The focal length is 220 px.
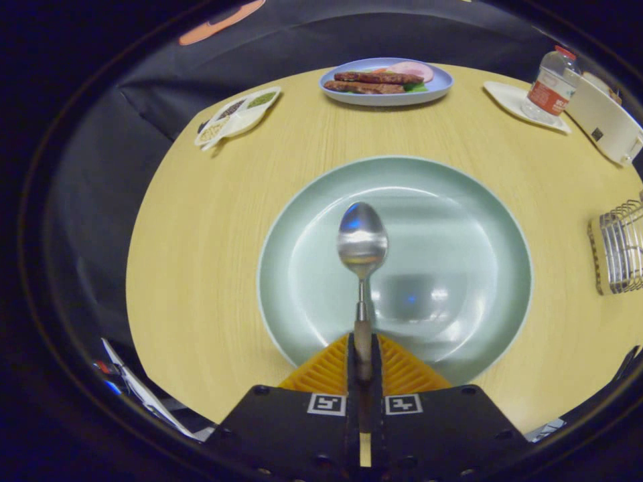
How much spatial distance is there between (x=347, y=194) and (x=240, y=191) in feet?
0.445

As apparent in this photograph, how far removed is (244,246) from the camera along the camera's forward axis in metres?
0.212

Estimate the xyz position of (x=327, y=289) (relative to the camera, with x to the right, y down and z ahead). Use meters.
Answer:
(0.004, 0.043, 0.166)

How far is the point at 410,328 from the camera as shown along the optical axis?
137 millimetres

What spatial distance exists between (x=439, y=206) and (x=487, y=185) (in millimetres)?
68

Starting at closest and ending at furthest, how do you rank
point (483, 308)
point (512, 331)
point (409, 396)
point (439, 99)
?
point (409, 396) → point (512, 331) → point (483, 308) → point (439, 99)

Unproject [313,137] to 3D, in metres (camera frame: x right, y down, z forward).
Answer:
(-0.017, -0.145, 0.238)

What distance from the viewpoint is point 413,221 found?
16.2 centimetres

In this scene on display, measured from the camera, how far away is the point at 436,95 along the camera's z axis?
188 millimetres

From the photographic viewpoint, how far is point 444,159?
0.179 metres

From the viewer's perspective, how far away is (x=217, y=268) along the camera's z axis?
8.45 inches

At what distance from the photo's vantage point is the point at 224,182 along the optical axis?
0.257 m

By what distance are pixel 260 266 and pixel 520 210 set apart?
243 mm

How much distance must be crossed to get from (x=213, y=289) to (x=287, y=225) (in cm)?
12.1

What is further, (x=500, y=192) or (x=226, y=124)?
(x=226, y=124)

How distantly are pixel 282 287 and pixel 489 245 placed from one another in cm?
17.4

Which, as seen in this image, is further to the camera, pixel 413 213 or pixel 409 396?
pixel 413 213

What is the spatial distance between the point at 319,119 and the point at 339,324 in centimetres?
28.0

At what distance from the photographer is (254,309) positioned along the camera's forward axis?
18.7 cm

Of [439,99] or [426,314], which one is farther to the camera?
[439,99]

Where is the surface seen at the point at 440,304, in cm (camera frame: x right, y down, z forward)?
(8.6, 5.5, 13.6)

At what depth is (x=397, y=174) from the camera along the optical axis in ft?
0.554

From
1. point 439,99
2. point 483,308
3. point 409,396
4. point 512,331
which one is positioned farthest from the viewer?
point 439,99
